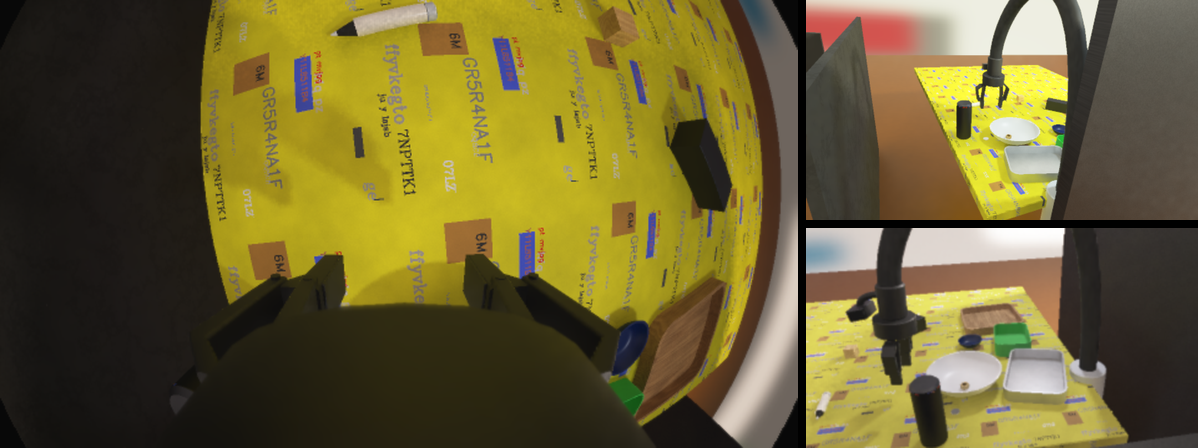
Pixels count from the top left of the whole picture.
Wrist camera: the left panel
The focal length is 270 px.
In gripper coordinates, the offset from the fingertips to the marker is 1.2 centimeters to the left, 17.7 centimeters up and 7.3 centimeters forward.
In gripper coordinates, the offset from the fingertips to the block at (617, 27) is 21.2 centimeters to the right, 21.3 centimeters up and 6.4 centimeters forward.
In gripper coordinates, the offset from the fingertips to the bowl is 28.2 centimeters to the right, 13.9 centimeters down and 5.7 centimeters forward.
In gripper coordinates, the offset from the fingertips to the box at (693, 163) is 33.3 centimeters to the right, 8.7 centimeters up and 5.7 centimeters forward.
